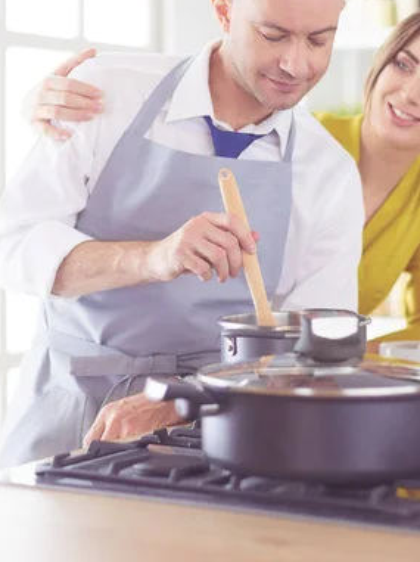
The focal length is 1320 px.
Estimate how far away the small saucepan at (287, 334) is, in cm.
177.0
